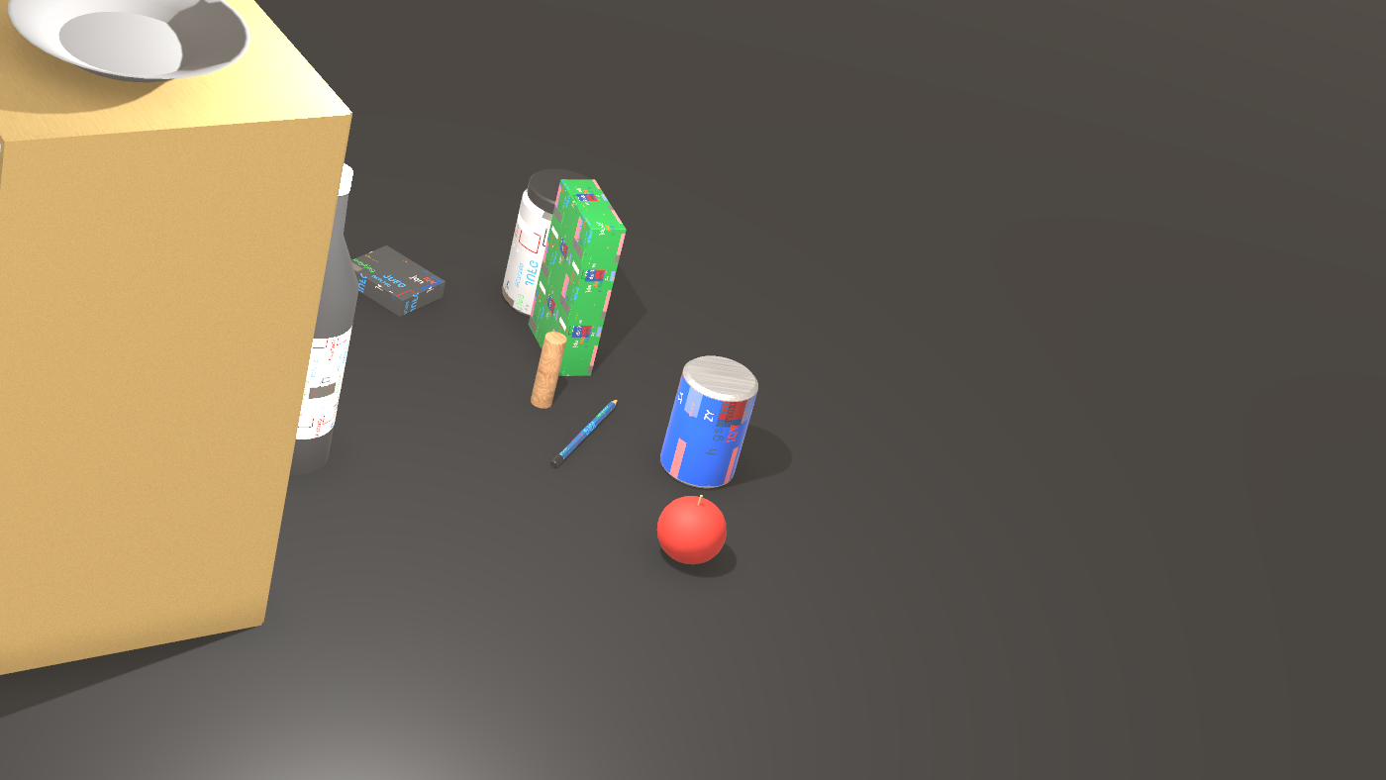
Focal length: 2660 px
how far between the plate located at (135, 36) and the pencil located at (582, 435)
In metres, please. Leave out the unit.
0.73
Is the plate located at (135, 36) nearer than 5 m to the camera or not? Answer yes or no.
yes
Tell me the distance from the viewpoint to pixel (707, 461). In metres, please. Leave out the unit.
2.54
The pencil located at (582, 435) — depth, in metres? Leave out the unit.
2.58
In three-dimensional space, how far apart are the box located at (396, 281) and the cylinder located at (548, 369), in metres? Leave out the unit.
0.22
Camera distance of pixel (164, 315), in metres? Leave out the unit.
2.00
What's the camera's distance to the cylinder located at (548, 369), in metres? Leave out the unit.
2.59
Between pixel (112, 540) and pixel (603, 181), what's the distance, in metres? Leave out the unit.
1.06
